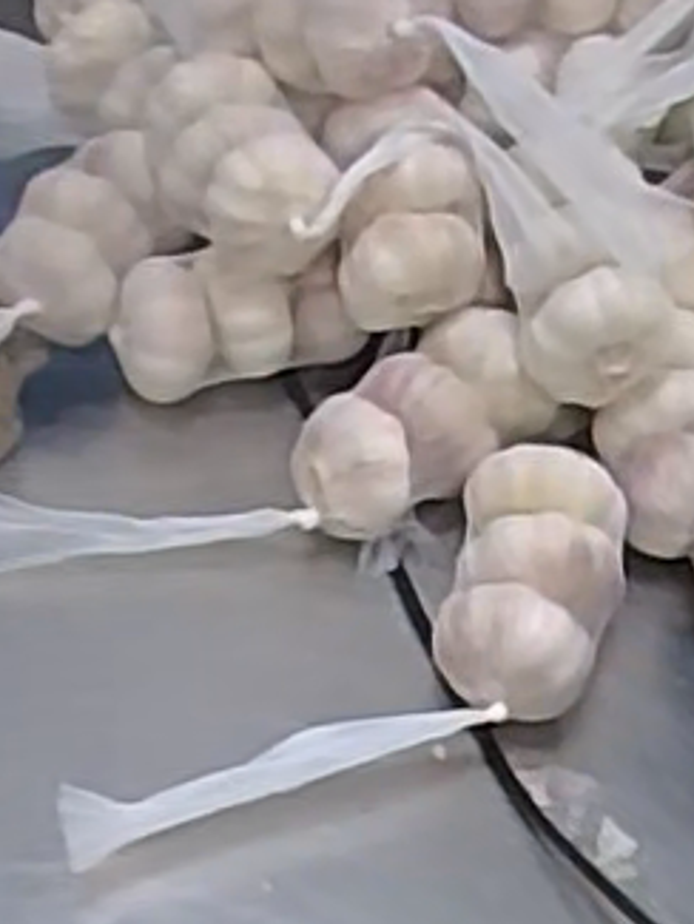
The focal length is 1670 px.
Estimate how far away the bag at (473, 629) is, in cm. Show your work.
Edge pixels: (74, 872), (596, 464)
Real size ≈ 24.0 cm
Size in pixels = √((596 - 74)² + (872 - 464)²) = 663 px
Depth = focal length · real size / size in pixels = 1670 · 24.0 / 663 = 60.5 cm
